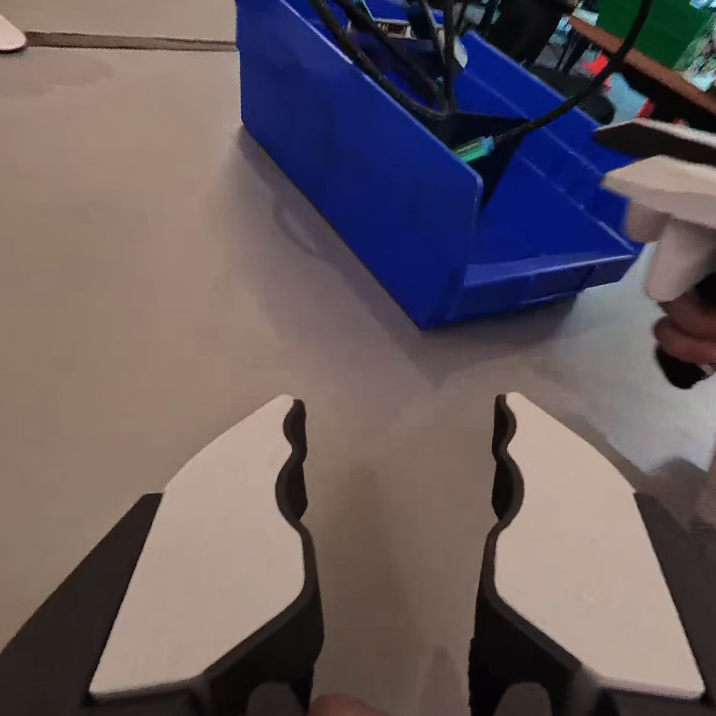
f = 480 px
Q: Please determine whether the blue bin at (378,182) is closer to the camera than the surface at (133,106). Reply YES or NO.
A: YES.
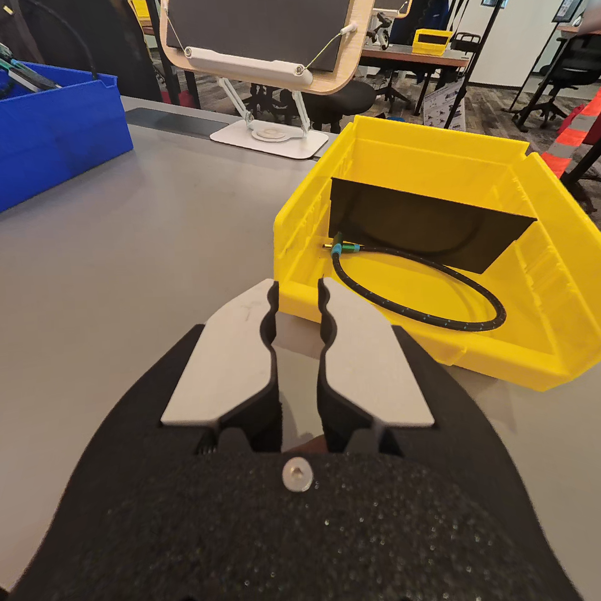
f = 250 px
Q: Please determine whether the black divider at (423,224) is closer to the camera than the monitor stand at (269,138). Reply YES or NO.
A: YES.
